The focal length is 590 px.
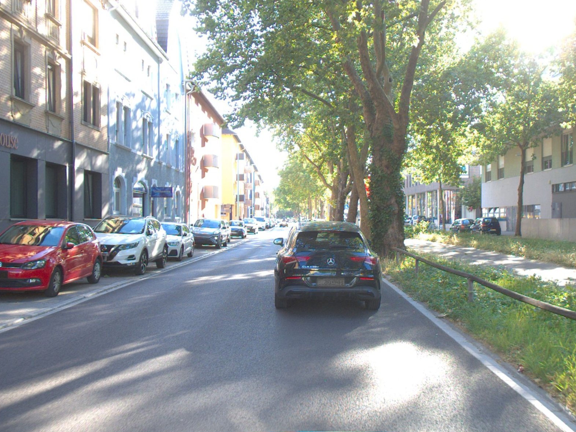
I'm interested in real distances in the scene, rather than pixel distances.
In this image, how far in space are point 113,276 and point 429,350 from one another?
11641 millimetres

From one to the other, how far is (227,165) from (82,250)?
2639 inches

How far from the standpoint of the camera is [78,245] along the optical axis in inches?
523

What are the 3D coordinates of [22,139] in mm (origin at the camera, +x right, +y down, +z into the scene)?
(-8719, -2393, 19727)

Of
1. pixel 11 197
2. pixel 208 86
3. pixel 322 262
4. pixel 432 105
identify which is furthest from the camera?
pixel 208 86

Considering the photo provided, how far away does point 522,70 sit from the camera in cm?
1361

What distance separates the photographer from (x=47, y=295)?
12104 millimetres

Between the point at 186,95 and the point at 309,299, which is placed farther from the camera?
the point at 186,95

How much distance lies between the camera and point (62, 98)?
23.0 metres

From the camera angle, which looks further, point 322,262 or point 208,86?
point 208,86

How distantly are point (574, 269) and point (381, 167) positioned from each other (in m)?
6.54

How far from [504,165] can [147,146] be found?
3877 cm

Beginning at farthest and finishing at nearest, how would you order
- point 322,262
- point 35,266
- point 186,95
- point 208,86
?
point 186,95 > point 208,86 > point 35,266 > point 322,262

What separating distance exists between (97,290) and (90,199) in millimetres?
14392

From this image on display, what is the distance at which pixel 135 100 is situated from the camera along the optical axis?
32.8m

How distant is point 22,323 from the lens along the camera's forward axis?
9441 millimetres

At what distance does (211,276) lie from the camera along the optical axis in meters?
16.1

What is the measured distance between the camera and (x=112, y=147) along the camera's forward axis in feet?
95.0

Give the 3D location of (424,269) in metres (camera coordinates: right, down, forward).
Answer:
(3.51, 1.32, 15.02)

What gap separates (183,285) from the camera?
14131 mm

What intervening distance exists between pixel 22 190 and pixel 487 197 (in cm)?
5430

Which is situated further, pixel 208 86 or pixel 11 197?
pixel 208 86

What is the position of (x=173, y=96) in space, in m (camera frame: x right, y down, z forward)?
(-8.19, -8.14, 42.58)
